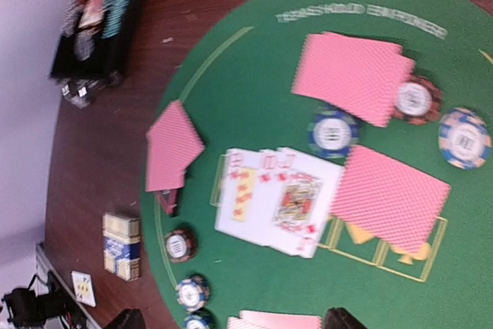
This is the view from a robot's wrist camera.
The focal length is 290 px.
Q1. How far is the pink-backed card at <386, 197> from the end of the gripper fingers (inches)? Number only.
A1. 7.0

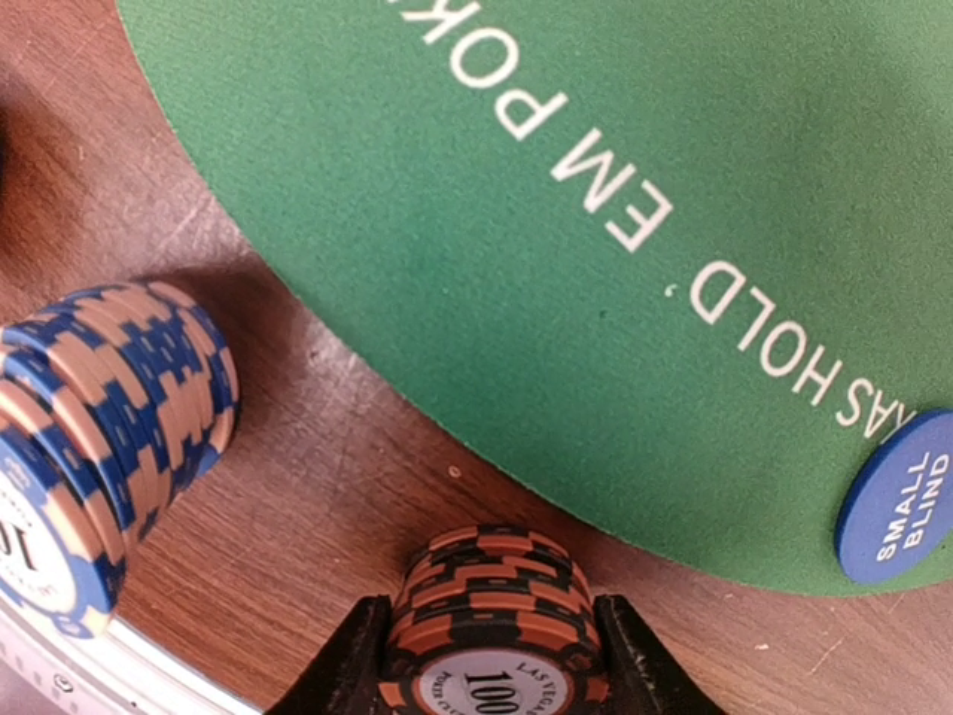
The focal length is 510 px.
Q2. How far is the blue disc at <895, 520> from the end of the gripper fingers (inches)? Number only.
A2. 3.9

